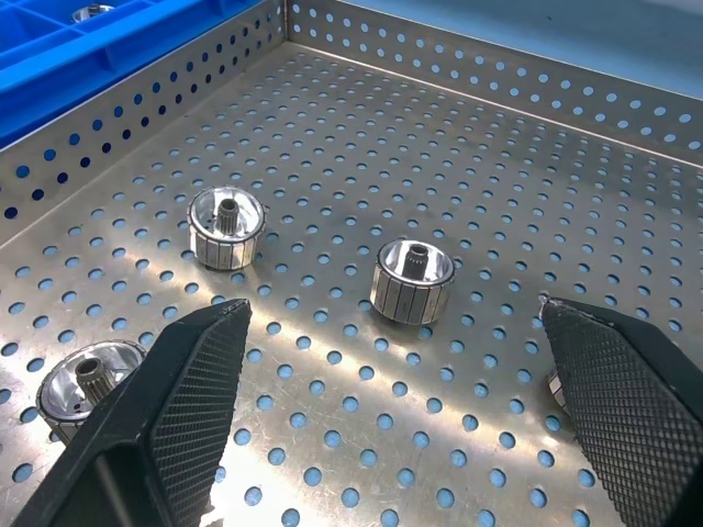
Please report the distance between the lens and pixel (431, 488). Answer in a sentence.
Pixel (431, 488) sits 16.7 cm from the camera.

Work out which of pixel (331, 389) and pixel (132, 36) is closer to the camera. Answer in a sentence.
Of pixel (331, 389) and pixel (132, 36), the camera is closer to pixel (331, 389).

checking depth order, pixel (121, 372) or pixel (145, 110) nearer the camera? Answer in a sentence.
For pixel (121, 372) versus pixel (145, 110), closer to the camera is pixel (121, 372).

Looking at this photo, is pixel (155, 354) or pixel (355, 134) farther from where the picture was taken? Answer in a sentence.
Comparing how far pixel (155, 354) and pixel (355, 134) are from the camera, the farther is pixel (355, 134).

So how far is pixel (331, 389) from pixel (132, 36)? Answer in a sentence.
Pixel (331, 389) and pixel (132, 36) are 23.8 cm apart.

